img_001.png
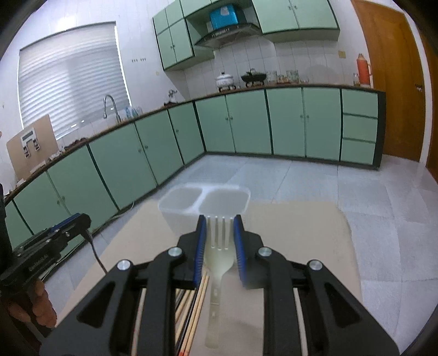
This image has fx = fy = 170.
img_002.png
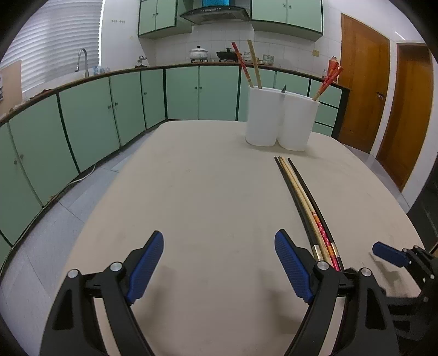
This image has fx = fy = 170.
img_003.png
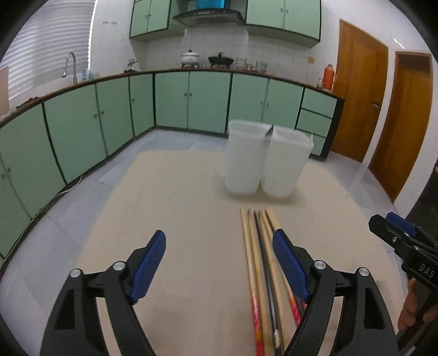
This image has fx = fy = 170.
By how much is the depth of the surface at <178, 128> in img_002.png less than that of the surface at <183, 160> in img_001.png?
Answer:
1.53 metres
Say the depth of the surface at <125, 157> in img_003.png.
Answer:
1.38 metres
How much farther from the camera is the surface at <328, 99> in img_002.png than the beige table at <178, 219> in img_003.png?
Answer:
1.04 metres
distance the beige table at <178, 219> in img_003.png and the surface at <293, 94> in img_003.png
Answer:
1.65 metres
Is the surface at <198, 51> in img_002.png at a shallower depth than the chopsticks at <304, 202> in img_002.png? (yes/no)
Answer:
No
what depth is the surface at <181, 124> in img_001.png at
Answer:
1.85 metres
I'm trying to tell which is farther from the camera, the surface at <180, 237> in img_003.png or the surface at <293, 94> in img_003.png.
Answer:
The surface at <293, 94> in img_003.png
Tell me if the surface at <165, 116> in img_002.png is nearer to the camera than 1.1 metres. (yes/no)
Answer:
No
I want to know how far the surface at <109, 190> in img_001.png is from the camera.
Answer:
1.26 metres
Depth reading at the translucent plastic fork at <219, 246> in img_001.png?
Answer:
0.12 metres
